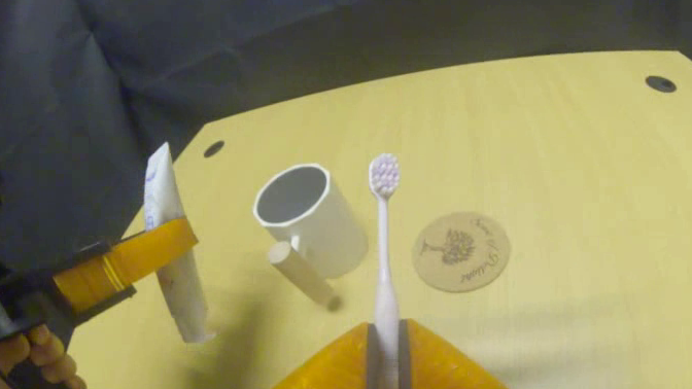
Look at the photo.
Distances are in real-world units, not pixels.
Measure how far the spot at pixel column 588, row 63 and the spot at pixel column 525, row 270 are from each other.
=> They're about 45.4 centimetres apart.
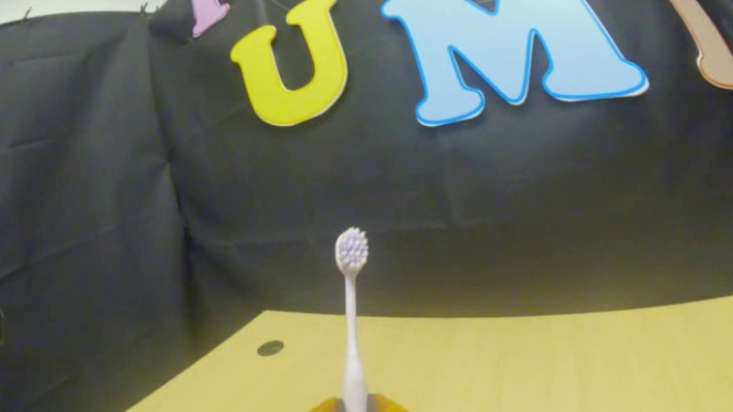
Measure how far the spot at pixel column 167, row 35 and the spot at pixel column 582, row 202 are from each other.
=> They're about 127.5 centimetres apart.
